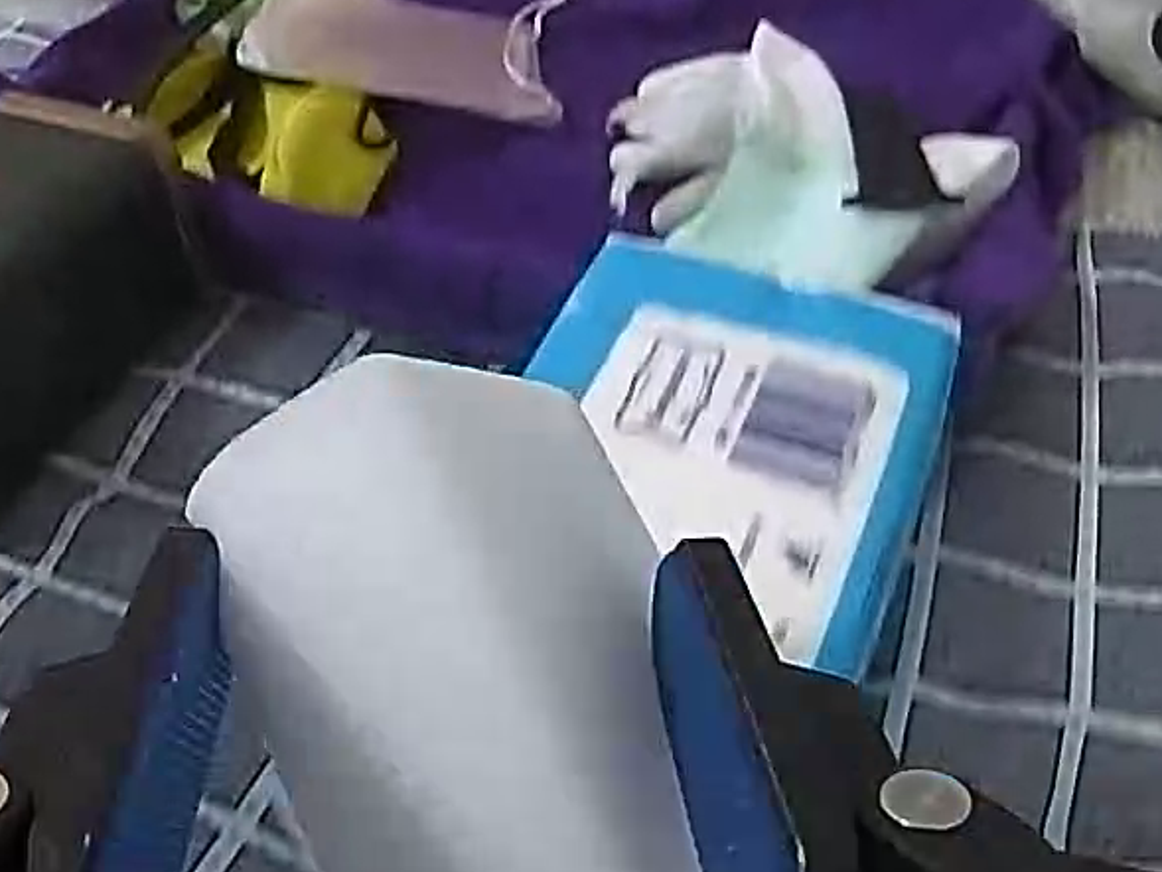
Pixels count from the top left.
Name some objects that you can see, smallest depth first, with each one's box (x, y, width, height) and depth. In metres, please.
- blue and white box: [527, 237, 434, 442], 0.237 m
- white glove: [610, 24, 412, 264], 0.340 m

